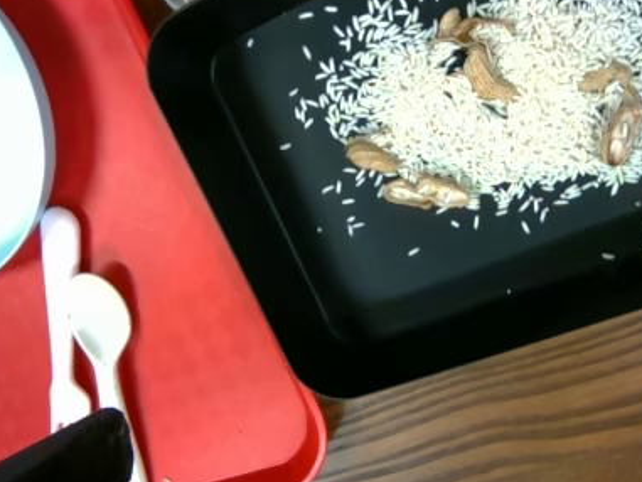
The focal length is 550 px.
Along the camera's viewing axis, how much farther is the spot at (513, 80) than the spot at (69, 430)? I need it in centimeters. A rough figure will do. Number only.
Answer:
14
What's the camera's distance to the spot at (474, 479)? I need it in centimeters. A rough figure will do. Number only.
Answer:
30
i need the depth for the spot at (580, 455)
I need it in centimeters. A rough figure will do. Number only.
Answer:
28
